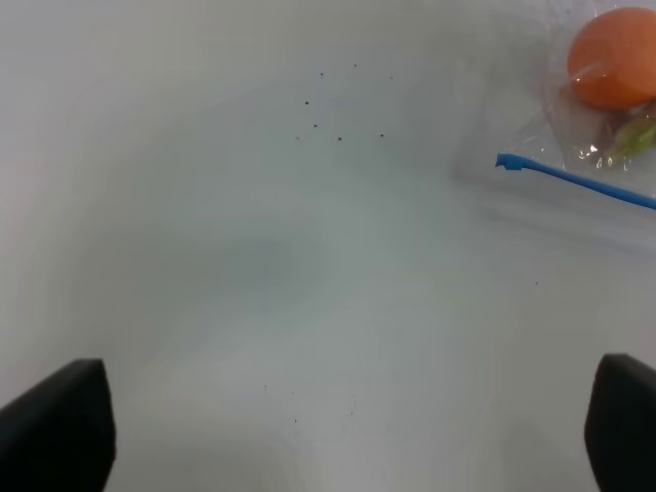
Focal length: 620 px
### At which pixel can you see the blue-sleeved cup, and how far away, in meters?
I don't see the blue-sleeved cup anywhere in the frame.

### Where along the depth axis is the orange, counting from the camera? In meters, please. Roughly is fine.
Maybe 0.40 m.

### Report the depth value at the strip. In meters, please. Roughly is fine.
Roughly 0.42 m from the viewpoint.

